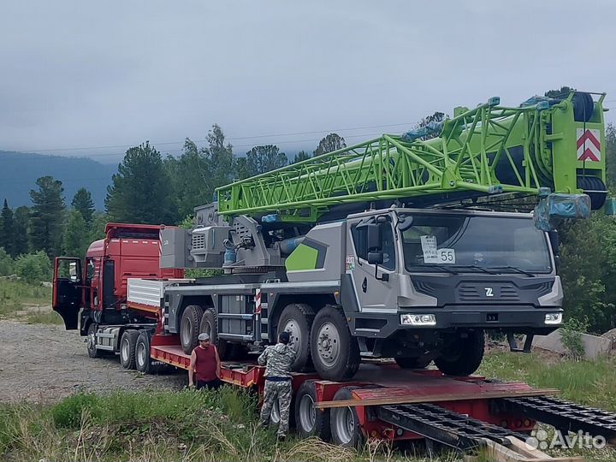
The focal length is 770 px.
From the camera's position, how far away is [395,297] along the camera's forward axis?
31.2 feet

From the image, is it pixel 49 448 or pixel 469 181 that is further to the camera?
pixel 469 181

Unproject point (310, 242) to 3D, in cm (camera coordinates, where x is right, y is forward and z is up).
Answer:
(5, 1175, -18)

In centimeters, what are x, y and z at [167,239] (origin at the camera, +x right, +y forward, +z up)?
(-309, 1700, -18)

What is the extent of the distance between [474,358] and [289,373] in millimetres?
3043

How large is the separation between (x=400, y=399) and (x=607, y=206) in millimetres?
3594

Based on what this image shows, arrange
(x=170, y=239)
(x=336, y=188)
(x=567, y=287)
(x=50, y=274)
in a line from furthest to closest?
1. (x=50, y=274)
2. (x=567, y=287)
3. (x=170, y=239)
4. (x=336, y=188)

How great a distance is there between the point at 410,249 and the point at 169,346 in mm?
8963

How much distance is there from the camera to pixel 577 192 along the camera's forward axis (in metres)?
9.27

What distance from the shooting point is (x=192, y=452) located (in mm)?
8531

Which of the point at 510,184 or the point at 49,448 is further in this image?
the point at 510,184

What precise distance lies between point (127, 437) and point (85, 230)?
71394mm

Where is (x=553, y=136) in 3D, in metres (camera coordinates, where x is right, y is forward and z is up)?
(2.99, 9.41, 1.15)

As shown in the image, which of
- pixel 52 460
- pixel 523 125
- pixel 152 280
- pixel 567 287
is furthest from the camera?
pixel 567 287

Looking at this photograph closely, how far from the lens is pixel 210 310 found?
14852 millimetres

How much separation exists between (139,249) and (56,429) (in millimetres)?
12838

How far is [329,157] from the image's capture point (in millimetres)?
12500

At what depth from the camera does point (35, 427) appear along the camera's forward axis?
906cm

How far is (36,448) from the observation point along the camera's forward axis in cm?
829

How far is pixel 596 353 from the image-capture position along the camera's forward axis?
18234mm

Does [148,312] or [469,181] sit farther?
[148,312]

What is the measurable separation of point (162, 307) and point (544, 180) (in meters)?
10.1

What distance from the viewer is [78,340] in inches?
1097
